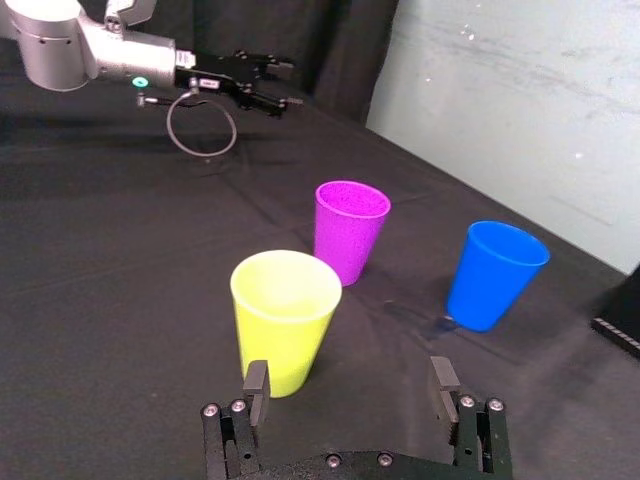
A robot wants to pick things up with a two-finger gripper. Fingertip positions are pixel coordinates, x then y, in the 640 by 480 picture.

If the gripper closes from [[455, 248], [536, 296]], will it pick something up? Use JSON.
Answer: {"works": true}

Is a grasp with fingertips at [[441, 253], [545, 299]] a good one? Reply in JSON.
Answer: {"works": true}

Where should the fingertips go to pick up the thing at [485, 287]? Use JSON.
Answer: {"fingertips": [[446, 248], [543, 294]]}

